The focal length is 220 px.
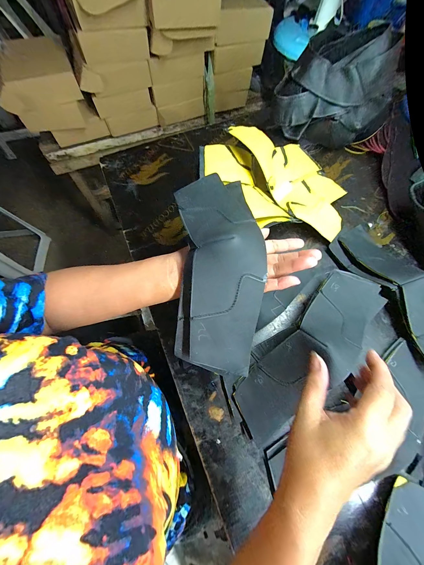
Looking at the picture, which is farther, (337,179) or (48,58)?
(48,58)

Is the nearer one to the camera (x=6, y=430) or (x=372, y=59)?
(x=6, y=430)

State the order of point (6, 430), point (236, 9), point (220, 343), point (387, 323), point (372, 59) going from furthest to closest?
point (236, 9) > point (372, 59) > point (387, 323) > point (220, 343) > point (6, 430)

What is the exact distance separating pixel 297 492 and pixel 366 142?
2.198 ft

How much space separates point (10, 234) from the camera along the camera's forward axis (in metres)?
1.190

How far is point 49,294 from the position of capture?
27.1 cm

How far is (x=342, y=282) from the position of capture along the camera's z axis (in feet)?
1.173

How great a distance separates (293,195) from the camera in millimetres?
444

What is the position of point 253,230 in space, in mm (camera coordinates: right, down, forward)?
(48, -59, 246)

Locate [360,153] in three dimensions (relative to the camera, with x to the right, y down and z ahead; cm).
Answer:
(35.7, -31.0, 51.9)

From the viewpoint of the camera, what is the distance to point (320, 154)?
1.700 feet

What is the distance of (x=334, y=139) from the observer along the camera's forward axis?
0.504 meters

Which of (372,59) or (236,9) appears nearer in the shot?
(372,59)

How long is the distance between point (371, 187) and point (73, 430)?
66.1cm

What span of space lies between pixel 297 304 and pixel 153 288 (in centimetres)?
26.2

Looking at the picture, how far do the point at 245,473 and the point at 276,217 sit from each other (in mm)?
391

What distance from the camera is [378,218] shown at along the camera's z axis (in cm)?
46.0

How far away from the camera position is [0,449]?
0.464 ft

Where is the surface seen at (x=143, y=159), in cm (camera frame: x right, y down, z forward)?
(-16.0, -28.9, 50.6)

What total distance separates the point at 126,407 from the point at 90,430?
6.2 centimetres

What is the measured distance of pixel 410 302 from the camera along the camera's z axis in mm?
334

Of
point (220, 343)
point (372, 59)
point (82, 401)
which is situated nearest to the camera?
point (82, 401)

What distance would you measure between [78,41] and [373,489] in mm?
1187
